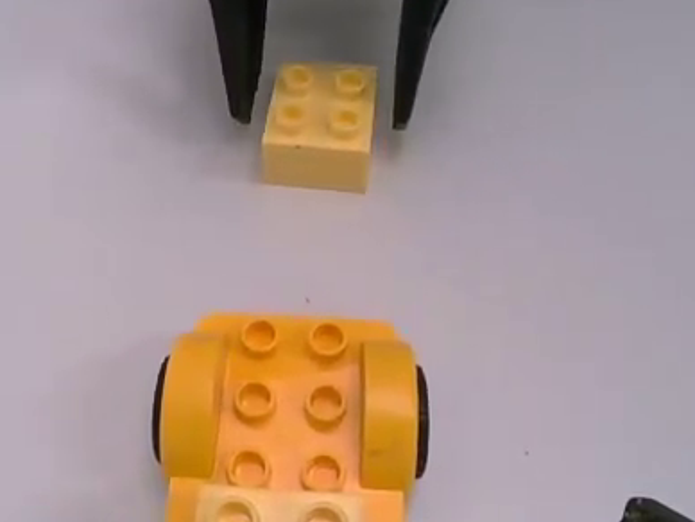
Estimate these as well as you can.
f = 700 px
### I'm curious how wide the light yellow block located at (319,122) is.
Best guess: 31 millimeters.

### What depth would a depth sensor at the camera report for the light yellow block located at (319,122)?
About 210 millimeters from the camera.

